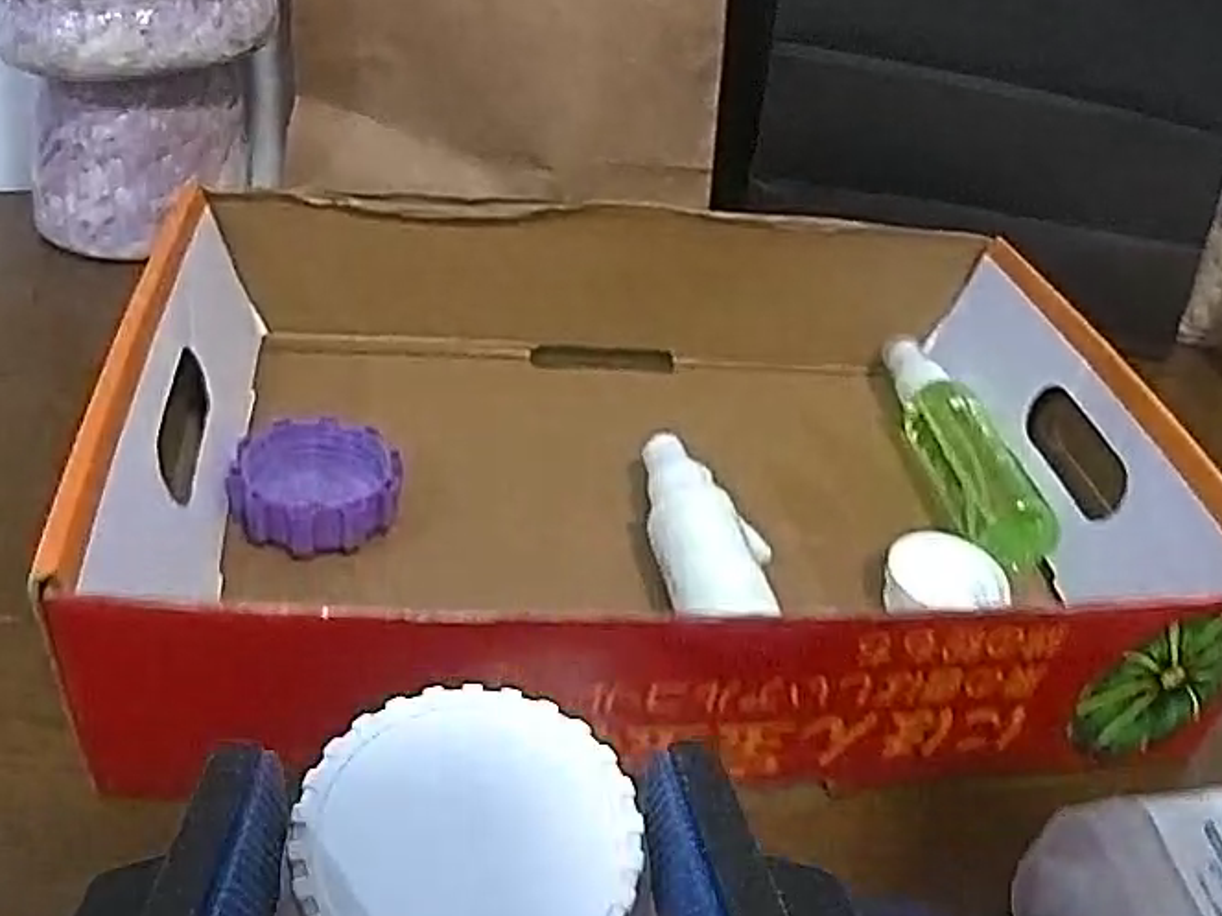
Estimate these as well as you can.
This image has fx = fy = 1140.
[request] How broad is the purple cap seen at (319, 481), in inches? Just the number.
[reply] 2
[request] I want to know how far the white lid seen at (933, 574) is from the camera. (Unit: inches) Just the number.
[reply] 13
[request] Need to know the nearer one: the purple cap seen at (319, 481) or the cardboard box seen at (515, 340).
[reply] purple cap
